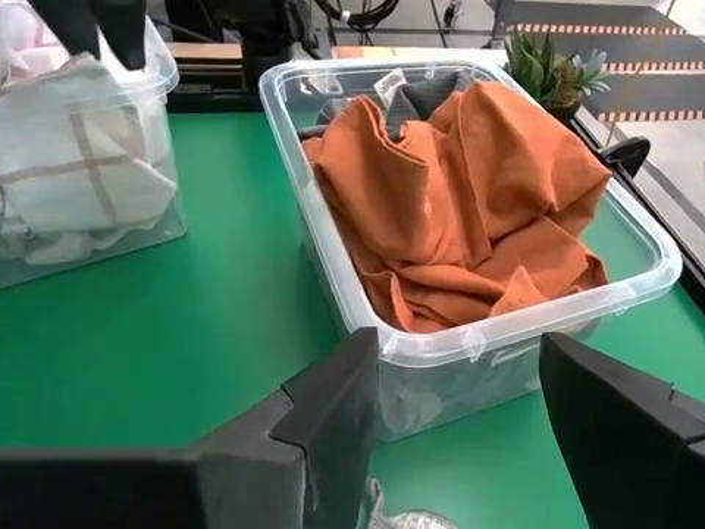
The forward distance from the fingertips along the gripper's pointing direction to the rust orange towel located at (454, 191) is 0.203 meters.
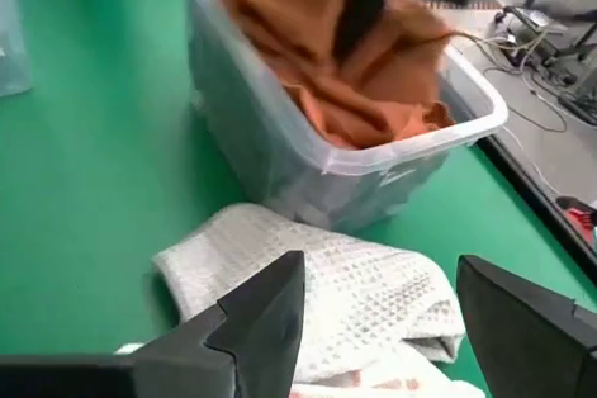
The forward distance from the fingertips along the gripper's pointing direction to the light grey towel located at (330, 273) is 0.142 meters.
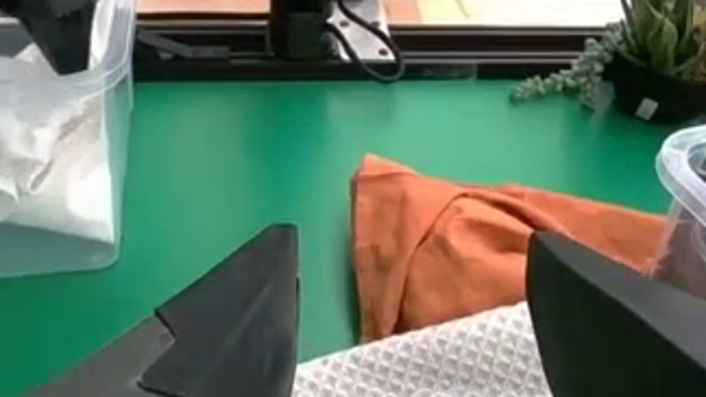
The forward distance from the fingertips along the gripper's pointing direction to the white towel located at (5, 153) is 0.235 meters.
